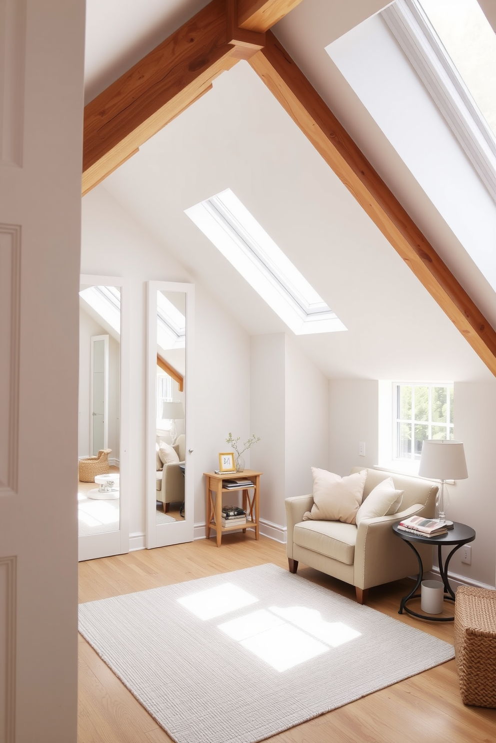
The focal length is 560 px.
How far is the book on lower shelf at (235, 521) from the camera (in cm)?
505.9
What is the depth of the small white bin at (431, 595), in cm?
352.1
